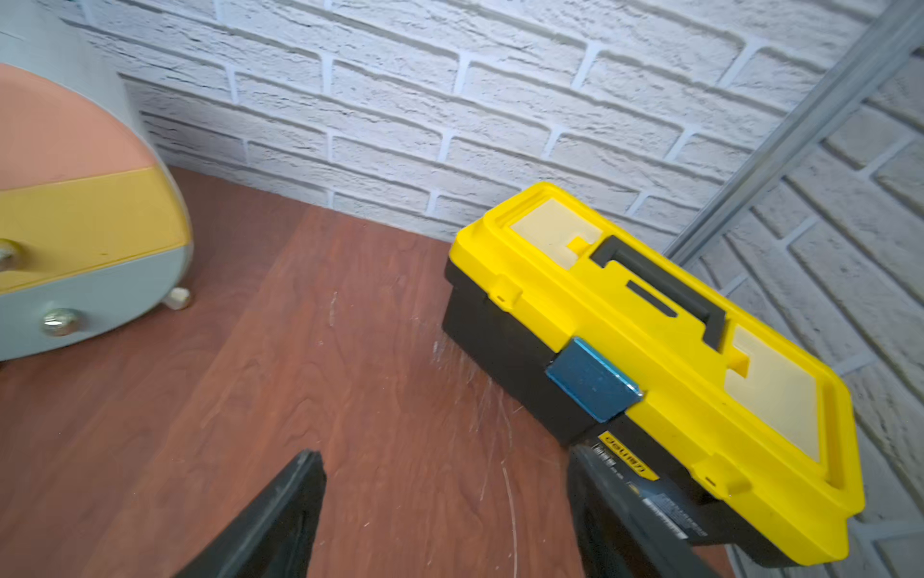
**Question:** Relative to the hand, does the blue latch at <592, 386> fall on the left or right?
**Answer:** right

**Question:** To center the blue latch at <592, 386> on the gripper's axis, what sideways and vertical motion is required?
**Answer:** right by 126 mm; down by 116 mm

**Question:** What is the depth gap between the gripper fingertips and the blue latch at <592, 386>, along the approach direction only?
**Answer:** 159 mm

